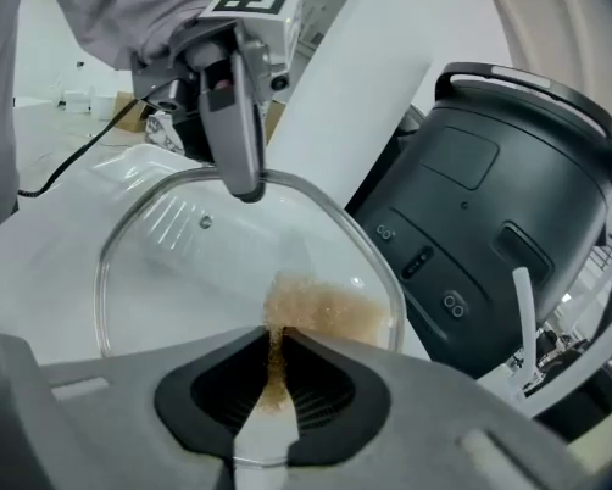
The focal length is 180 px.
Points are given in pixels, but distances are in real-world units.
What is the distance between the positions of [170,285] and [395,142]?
890 mm

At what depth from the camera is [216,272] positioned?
0.736ft

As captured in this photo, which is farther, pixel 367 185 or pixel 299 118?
pixel 367 185

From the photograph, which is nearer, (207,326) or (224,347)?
(224,347)

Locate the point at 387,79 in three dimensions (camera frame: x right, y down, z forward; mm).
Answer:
(208, -387, 334)

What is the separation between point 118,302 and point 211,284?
0.396 ft

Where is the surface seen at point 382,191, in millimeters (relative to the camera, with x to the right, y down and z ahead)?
(222, -150, 507)

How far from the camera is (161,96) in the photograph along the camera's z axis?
3.79 inches

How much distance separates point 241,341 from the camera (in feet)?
0.27

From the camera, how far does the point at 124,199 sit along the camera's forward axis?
192 millimetres

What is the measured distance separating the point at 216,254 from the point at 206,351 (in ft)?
0.66

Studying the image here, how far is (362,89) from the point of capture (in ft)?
1.12

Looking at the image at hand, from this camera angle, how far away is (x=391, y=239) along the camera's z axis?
44.9 centimetres

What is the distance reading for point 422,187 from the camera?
405mm

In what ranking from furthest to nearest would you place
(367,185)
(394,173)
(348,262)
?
(367,185) > (394,173) > (348,262)

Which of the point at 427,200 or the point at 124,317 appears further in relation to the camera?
the point at 427,200

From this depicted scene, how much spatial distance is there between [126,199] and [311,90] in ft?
1.36

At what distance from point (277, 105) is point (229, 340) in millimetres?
1468

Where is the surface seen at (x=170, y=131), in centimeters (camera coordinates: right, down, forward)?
(-47.0, -40.6, 47.3)

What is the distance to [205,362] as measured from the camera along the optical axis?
5.7 cm

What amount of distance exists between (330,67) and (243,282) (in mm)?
462

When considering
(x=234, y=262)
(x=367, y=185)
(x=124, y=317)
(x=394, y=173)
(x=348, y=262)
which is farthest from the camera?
(x=367, y=185)

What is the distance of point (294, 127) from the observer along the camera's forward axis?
0.37 m
